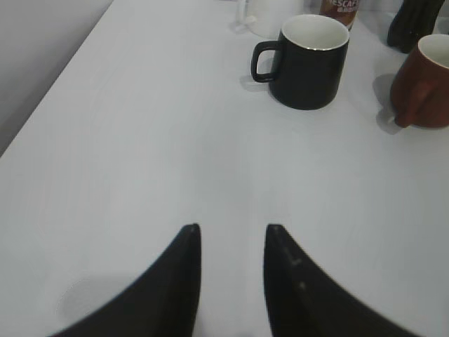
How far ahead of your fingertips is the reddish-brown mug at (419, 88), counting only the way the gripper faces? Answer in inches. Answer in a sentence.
Moving straight along its axis, the tool tip reaches the level of the reddish-brown mug at (419, 88) after 11.2 in.
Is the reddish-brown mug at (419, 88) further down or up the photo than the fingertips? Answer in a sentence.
The reddish-brown mug at (419, 88) is further up in the photo.
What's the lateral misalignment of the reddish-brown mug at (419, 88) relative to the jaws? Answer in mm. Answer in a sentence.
Relative to the jaws, the side-to-side position of the reddish-brown mug at (419, 88) is 209 mm to the right.
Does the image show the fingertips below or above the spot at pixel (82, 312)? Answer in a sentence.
In the image, the fingertips are above the spot at pixel (82, 312).
